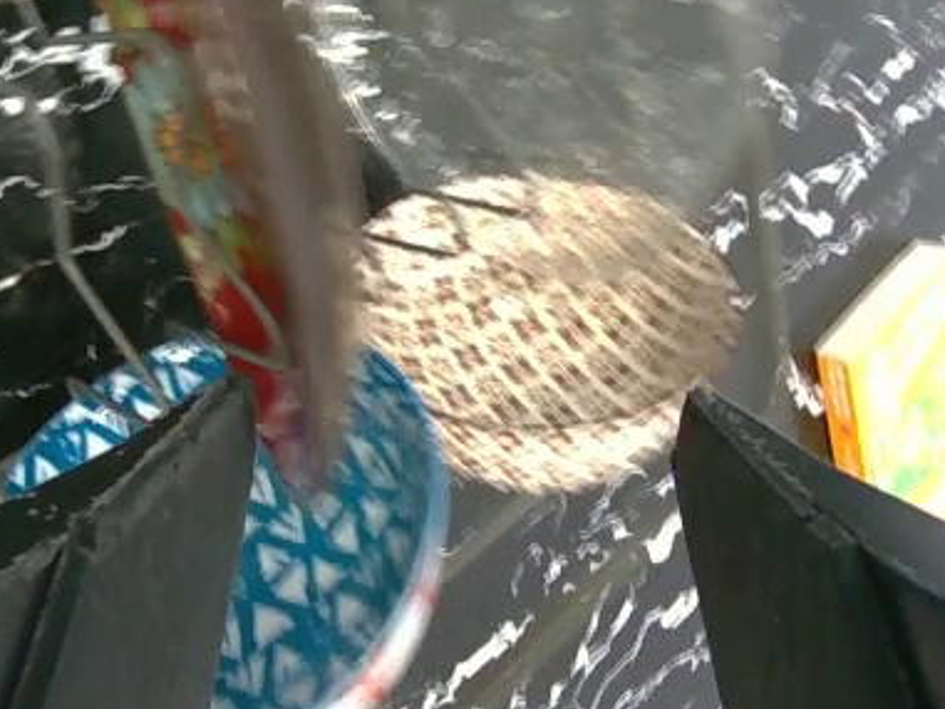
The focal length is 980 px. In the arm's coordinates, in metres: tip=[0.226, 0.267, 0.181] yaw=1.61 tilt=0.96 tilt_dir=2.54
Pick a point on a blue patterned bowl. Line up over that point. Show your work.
Blue patterned bowl: pixel (338, 581)
Spot straight below the gripper: (79, 276)
Gap right in the picture ≈ 0.016 m
Gap up in the picture ≈ -0.058 m
Picture right, in the arm's axes = (cos(yaw), sin(yaw)) = (cos(1.61), sin(1.61)) = (-0.039, 0.999)
Picture up, in the arm's axes = (-sin(yaw), cos(yaw)) = (-0.999, -0.039)
Move = gap right * picture right + gap up * picture up = 0.016 * (-0.039, 0.999) + (-0.058) * (-0.999, -0.039) = (0.057, 0.018) m
Goal = tip + move = (0.226, 0.267) + (0.057, 0.018) = (0.283, 0.285) m
Length of the move = sqrt(0.057^2 + 0.018^2) = 0.060 m
Already lined up (within 0.02 m)? 0.060 >= 0.02, so no
